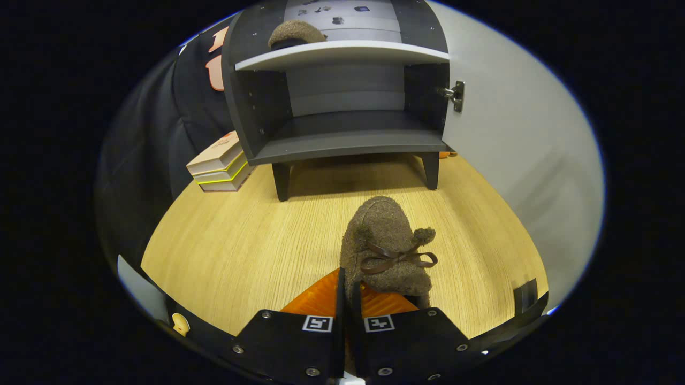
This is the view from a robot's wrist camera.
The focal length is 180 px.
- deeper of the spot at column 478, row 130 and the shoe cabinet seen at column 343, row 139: the shoe cabinet seen at column 343, row 139
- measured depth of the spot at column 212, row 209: 34 centimeters
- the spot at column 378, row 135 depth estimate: 27 centimeters
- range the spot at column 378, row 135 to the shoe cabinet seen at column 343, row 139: 6 centimeters
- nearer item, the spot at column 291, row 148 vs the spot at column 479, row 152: the spot at column 479, row 152
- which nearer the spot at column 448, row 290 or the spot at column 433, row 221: the spot at column 448, row 290
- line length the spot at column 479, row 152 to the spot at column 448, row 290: 20 centimeters
